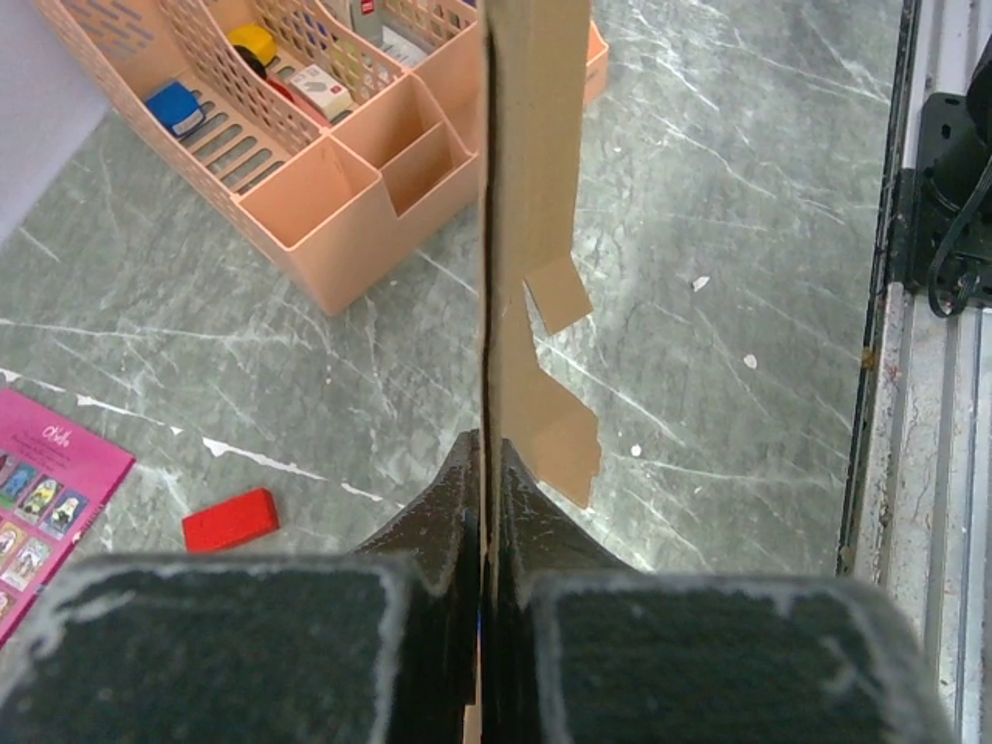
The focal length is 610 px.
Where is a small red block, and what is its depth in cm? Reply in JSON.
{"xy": [242, 518], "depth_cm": 39.9}
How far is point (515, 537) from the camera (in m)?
0.088
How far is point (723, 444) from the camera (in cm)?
40.6
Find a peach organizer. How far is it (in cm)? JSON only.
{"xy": [414, 154], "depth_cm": 46.2}
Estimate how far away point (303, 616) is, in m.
0.033
